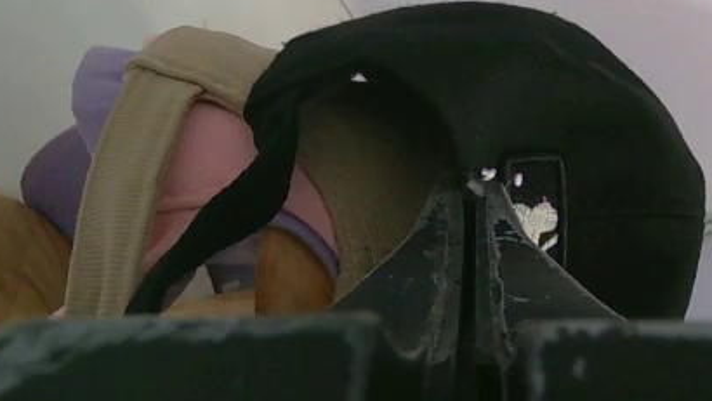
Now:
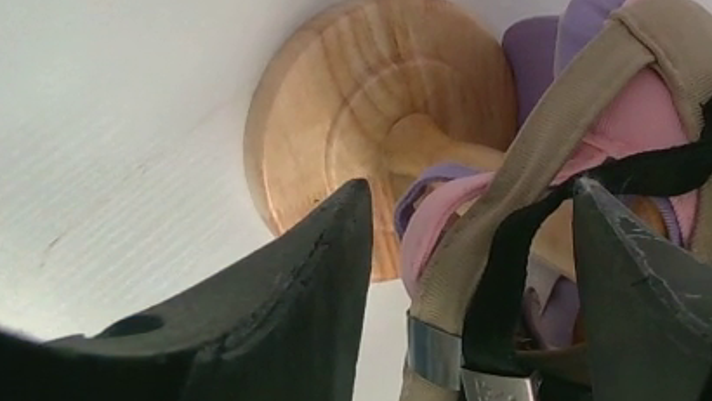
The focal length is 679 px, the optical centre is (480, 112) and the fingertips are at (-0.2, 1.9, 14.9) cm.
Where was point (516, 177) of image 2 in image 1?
[96, 292]
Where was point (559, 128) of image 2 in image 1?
[121, 205]
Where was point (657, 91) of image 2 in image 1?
[221, 118]
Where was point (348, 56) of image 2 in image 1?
out of view
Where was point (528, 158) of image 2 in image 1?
[101, 262]
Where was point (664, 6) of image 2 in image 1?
[185, 38]
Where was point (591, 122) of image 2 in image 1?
[160, 180]
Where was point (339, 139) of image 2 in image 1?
out of view
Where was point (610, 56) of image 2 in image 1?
[147, 104]
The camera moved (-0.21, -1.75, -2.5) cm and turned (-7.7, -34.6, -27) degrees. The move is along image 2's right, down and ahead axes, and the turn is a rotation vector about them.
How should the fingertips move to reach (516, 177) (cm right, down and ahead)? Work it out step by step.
In image 1: (96, 292)
Lens distortion: small
With the camera's turn undone = (96, 292) rotated by (7.7, 34.6, 27) degrees = (517, 104)
Shift in y = 104 - 177 = -73 px
Pixels from centre = 104 - 112 = -8 px
Depth = (focal length * move down - pixels from centre * move ahead) / shift = (679 * (-1.75) - (-8) * (-2.5)) / (-73) = (-1188.25 - 20) / (-73) = -1208.25 / (-73) = 16.6 cm
Right of the camera = (x - centre x) * depth / focal length = (516 - 480) * 16.6 / 679 = 0.9 cm
Down from the camera = (y - centre y) * depth / focal length = (177 - 112) * 16.6 / 679 = 1.6 cm
Offset = (right, down, depth) - fingertips = (0.9, 1.6, 16.6) - (-0.2, 1.9, 14.9) = (1.1, -0.3, 1.7) cm
Would the fingertips close on that exact spot? maybe
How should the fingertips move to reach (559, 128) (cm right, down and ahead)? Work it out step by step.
In image 1: (121, 205)
Lens distortion: small
With the camera's turn undone = (121, 205) rotated by (7.7, 34.6, 27) degrees = (565, 46)
Shift in y = 46 - 128 = -82 px
Pixels from centre = 46 - 112 = -66 px
Depth = (focal length * move down - pixels from centre * move ahead) / shift = (679 * (-1.75) - (-66) * (-2.5)) / (-82) = (-1188.25 - 165) / (-82) = -1353.25 / (-82) = 16.5 cm
Right of the camera = (x - centre x) * depth / focal length = (559 - 480) * 16.5 / 679 = 1.9 cm
Down from the camera = (y - centre y) * depth / focal length = (128 - 112) * 16.5 / 679 = 0.4 cm
Offset = (right, down, depth) - fingertips = (1.9, 0.4, 16.5) - (-0.2, 1.9, 14.9) = (2.1, -1.5, 1.6) cm
Would the fingertips close on that exact spot? no
